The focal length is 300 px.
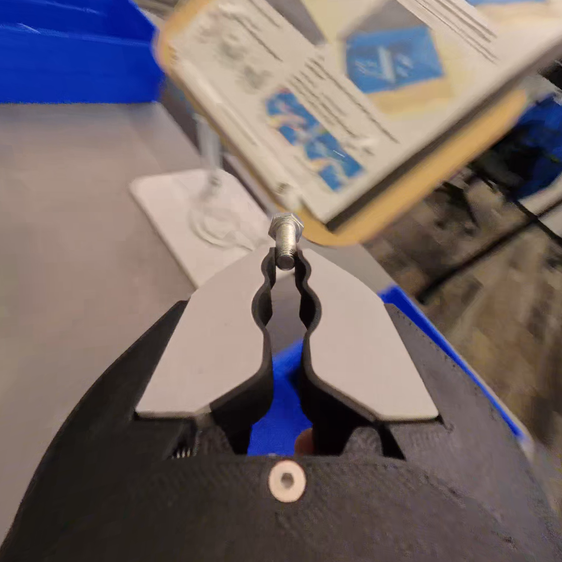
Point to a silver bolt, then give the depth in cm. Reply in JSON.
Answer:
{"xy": [285, 240], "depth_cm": 13.9}

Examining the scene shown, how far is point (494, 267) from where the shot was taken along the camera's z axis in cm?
246.8

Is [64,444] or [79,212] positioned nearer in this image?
[64,444]

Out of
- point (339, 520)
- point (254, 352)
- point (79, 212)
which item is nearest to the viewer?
point (339, 520)

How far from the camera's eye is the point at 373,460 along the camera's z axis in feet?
0.177

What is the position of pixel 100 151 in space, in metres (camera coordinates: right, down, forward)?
(-0.260, -0.187, 0.434)

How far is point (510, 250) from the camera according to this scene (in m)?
2.823

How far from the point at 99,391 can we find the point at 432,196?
3.133 meters

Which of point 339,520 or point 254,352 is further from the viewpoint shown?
point 254,352

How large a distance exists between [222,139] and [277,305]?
21.6 centimetres

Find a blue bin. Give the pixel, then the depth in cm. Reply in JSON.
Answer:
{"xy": [35, 38], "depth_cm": 36.5}

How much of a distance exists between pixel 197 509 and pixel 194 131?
0.608m

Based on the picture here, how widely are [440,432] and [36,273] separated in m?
0.378

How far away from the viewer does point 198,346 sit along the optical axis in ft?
0.265

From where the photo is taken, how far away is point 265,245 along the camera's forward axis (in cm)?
45.4

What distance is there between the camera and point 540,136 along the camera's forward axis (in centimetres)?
215.9

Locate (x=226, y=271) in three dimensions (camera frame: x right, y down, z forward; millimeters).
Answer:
(-20, -4, 110)

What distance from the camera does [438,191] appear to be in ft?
9.335

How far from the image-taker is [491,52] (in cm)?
25.4
